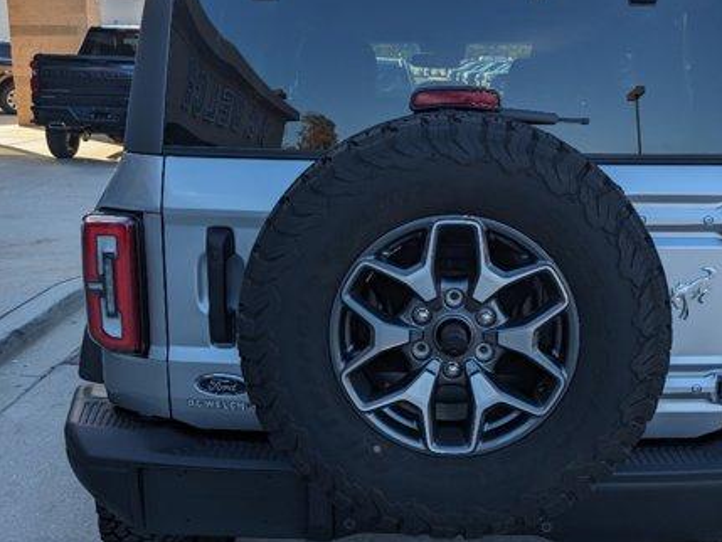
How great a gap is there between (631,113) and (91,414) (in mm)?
1695

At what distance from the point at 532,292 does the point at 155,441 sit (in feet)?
3.50

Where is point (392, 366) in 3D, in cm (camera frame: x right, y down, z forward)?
(8, 23, 211)

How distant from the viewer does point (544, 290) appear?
1988mm

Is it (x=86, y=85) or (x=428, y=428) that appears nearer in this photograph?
(x=428, y=428)

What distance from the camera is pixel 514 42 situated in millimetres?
2289

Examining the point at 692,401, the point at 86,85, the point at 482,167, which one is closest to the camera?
the point at 482,167

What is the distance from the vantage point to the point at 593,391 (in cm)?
192

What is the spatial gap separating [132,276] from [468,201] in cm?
94

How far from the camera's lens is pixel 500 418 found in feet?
6.69

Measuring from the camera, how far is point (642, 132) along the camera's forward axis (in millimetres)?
2249

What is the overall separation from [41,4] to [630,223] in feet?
56.4

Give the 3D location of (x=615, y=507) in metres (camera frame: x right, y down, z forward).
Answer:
(0.65, 0.60, 2.16)

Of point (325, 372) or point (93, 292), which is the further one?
point (93, 292)

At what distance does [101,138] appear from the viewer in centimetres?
1600

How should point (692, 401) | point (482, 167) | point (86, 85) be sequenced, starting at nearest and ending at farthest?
point (482, 167) < point (692, 401) < point (86, 85)

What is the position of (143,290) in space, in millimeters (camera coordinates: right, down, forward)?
(-575, 51, 2305)

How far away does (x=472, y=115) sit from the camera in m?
1.93

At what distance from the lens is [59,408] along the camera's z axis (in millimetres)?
4245

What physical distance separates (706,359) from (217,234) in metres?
1.32

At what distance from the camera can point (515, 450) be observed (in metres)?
1.96

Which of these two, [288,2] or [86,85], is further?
[86,85]

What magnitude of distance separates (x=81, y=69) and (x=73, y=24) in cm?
550
